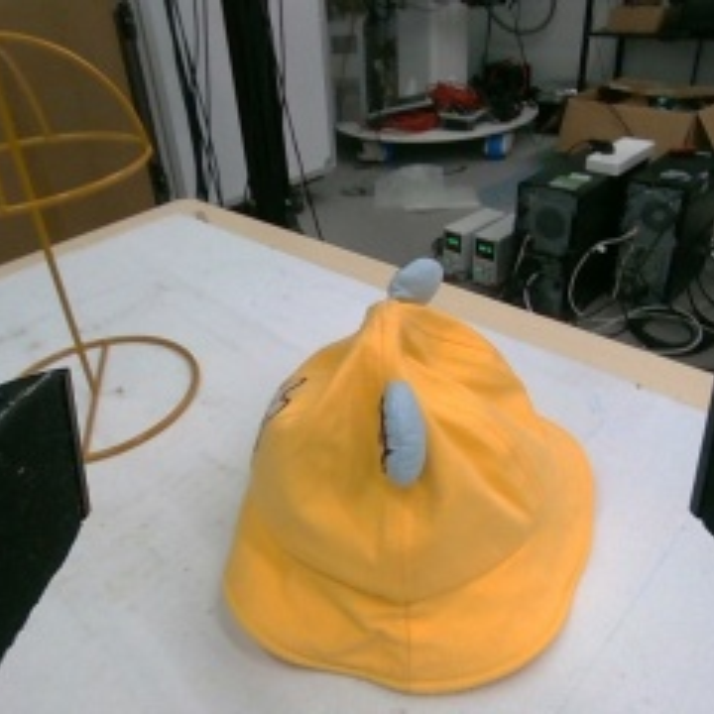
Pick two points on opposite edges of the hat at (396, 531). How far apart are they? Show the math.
Actual span ~ 18.4 cm
Edges: (270, 654), (531, 401)
Apparent span = sqrt((531 - 270)**2 + (654 - 401)**2) = 363 px
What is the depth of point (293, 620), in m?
0.297
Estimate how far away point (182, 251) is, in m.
0.724
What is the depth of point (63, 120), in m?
2.011
